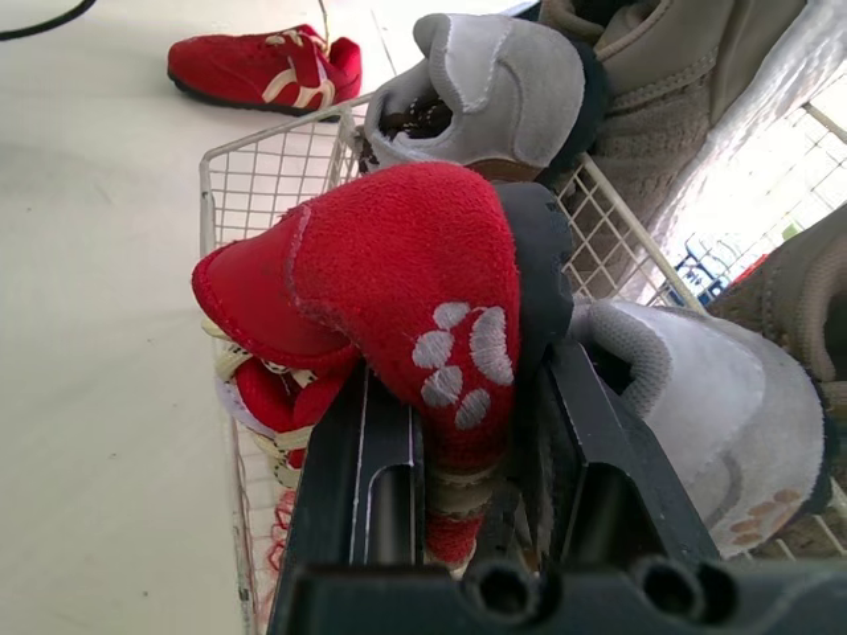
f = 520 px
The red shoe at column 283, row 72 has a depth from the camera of 17.3 in.
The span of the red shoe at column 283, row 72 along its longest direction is 6.3 in.
